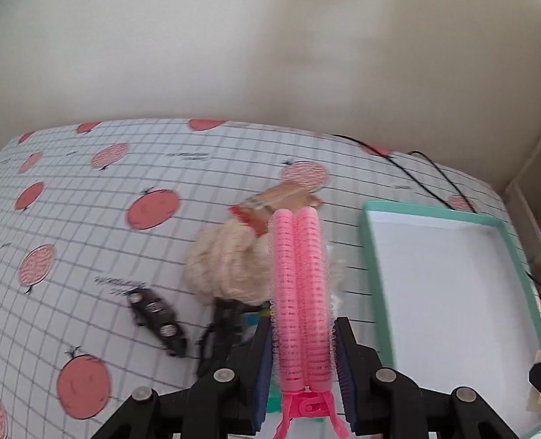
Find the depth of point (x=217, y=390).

about 6.6 centimetres

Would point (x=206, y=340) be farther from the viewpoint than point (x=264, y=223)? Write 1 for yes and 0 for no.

0

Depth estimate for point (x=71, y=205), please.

about 31.1 centimetres

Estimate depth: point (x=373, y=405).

about 6.0 centimetres

